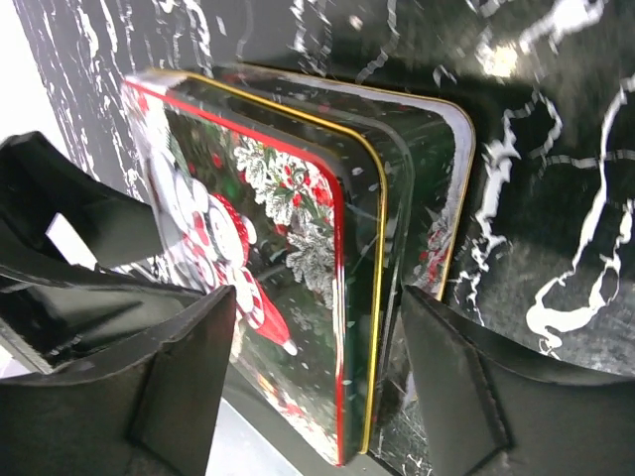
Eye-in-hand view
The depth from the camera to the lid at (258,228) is 15 cm.
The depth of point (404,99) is 15 cm.
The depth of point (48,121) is 59 cm.
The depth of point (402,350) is 17 cm.
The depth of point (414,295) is 13 cm.
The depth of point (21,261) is 17 cm.
